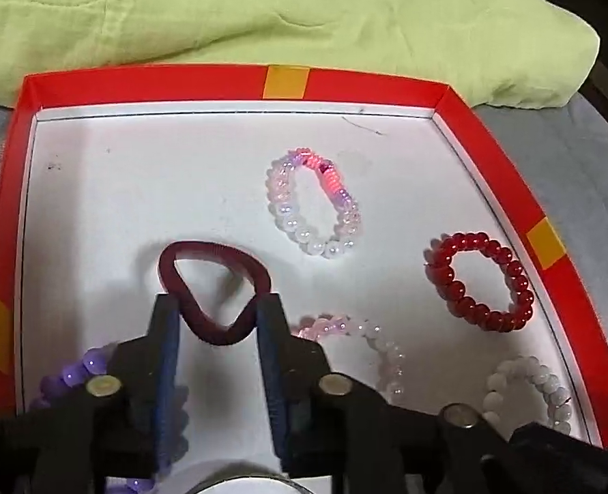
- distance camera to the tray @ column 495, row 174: 24.2 cm
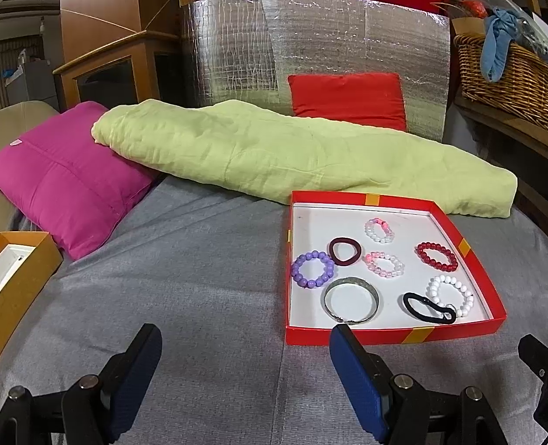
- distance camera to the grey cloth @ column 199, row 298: 28.7 cm
